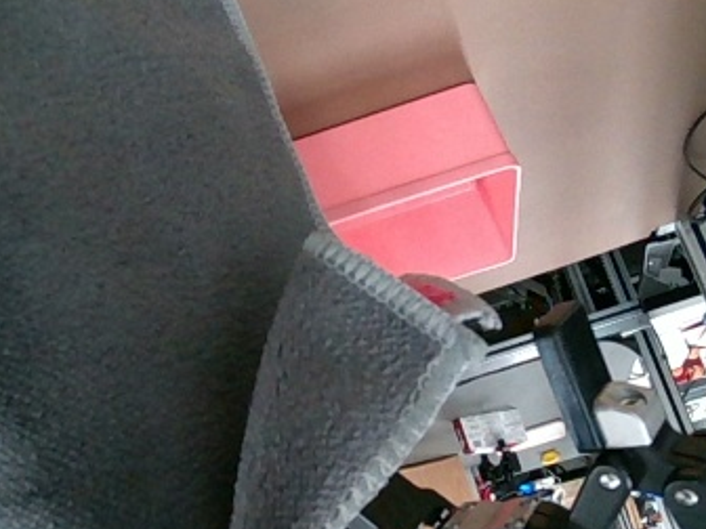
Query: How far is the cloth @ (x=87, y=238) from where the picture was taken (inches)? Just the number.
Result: 7
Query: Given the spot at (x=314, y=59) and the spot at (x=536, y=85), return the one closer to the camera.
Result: spot at (x=314, y=59)
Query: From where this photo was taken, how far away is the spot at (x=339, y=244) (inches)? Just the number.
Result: 7
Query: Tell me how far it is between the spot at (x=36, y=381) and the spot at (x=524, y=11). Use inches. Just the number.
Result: 26
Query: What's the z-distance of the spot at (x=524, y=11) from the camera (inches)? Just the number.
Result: 29
